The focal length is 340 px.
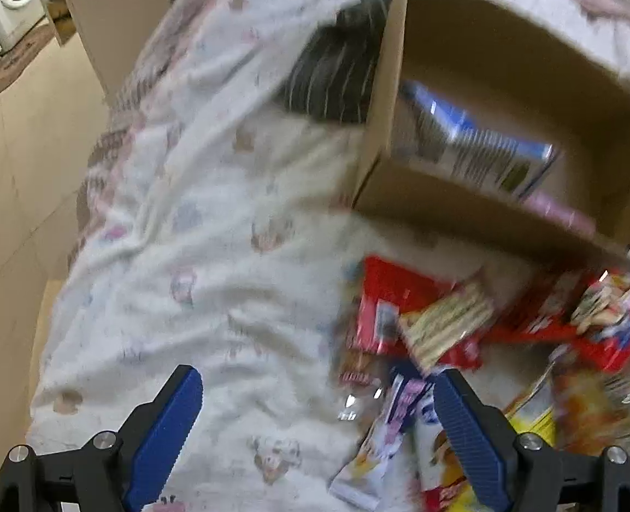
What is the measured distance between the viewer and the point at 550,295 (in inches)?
7.57

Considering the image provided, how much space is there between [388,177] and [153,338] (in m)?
0.167

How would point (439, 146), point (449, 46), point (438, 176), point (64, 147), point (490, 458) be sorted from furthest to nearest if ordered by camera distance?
1. point (64, 147)
2. point (449, 46)
3. point (439, 146)
4. point (438, 176)
5. point (490, 458)

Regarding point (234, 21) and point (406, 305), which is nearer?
point (406, 305)

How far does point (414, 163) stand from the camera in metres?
0.154

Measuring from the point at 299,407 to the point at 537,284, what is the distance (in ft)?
0.636

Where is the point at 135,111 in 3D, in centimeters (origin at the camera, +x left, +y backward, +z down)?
(19.8, -31.3, -16.4)

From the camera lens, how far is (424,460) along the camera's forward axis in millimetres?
162

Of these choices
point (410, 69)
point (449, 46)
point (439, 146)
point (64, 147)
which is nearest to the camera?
point (439, 146)

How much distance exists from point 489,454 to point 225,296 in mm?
170

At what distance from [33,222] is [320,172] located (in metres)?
0.994

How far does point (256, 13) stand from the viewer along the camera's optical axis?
0.300 metres

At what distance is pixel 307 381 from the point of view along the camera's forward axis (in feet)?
0.617

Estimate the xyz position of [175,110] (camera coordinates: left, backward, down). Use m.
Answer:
(0.125, -0.267, -0.134)

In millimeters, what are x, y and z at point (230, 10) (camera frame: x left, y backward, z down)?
(90, -283, -266)

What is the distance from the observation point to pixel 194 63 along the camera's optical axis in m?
0.275

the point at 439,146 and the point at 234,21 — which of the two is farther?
the point at 234,21

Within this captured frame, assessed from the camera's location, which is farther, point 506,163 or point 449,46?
point 449,46

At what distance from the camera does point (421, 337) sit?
0.183 meters

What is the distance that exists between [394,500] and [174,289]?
19.1cm

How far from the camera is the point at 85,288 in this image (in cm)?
20.4

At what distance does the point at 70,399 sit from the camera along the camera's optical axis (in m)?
0.161

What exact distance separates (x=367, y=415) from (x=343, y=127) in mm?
224
